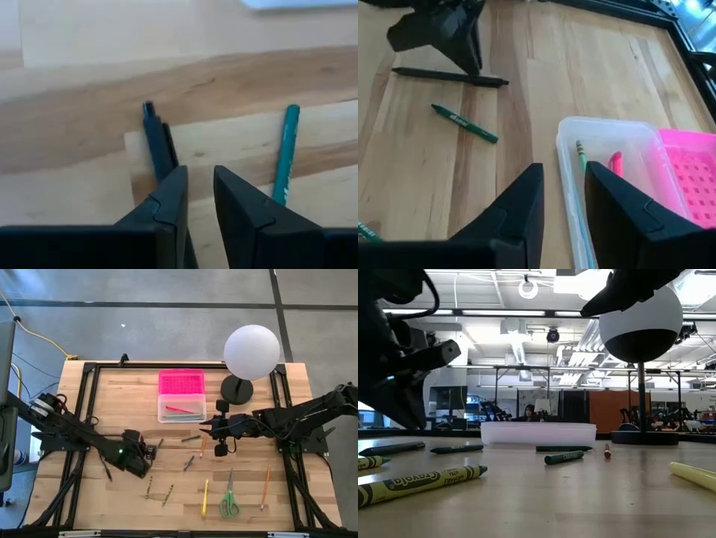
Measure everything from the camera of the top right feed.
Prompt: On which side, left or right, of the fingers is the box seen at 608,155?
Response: right

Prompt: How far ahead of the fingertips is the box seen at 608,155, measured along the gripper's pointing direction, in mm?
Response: around 255 mm

